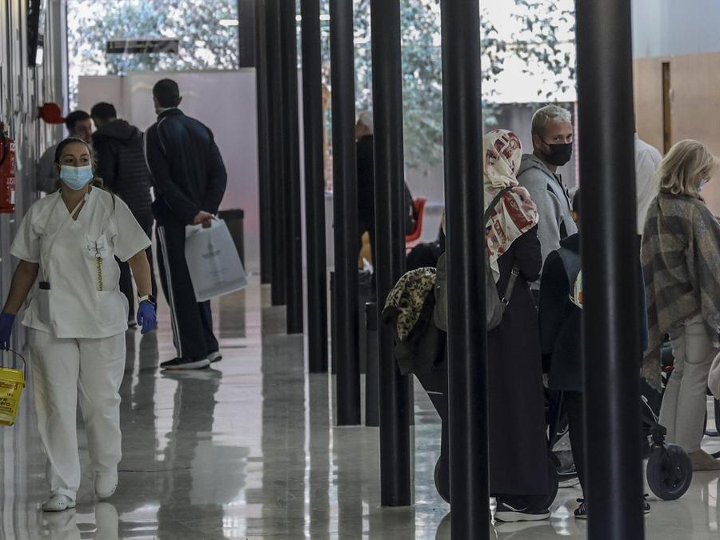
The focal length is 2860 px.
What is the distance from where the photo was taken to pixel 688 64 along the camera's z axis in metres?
32.1

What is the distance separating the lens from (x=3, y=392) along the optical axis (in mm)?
11172

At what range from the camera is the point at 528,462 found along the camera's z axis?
33.6 ft

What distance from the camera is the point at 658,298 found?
12.6 metres

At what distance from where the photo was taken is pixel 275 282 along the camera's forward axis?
90.5 feet

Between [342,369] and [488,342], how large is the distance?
488cm

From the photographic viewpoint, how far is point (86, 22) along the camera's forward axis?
36584 mm

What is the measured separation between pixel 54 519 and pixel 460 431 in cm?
264

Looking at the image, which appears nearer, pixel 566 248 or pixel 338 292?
pixel 566 248

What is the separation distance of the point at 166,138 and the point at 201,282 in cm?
102

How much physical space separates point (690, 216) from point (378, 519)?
237cm

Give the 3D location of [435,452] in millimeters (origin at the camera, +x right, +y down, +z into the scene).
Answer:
(360, 869, 13615)

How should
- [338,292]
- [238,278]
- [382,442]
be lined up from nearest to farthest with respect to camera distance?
1. [382,442]
2. [338,292]
3. [238,278]

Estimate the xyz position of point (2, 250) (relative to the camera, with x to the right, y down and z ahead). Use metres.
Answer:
(-2.23, -0.12, 17.86)

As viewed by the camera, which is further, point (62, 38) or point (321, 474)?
point (62, 38)

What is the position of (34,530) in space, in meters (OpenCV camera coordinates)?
(-1.23, 0.99, 10.84)

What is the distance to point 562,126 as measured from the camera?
438 inches

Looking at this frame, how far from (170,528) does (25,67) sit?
1147cm

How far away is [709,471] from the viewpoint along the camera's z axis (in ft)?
41.8

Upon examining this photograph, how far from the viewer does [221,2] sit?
36.8 metres

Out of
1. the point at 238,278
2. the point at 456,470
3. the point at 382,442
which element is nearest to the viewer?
the point at 456,470

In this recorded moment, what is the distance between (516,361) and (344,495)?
70.4 inches

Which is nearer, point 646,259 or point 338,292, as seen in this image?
point 646,259
